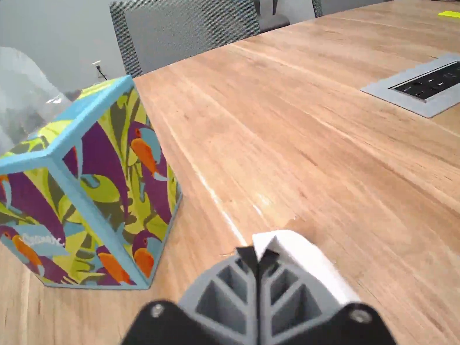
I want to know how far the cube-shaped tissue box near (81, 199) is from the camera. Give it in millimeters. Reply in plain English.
The depth of the cube-shaped tissue box near (81, 199) is 154 mm.
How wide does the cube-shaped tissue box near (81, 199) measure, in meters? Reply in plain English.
Measured across, the cube-shaped tissue box near (81, 199) comes to 0.144 m.
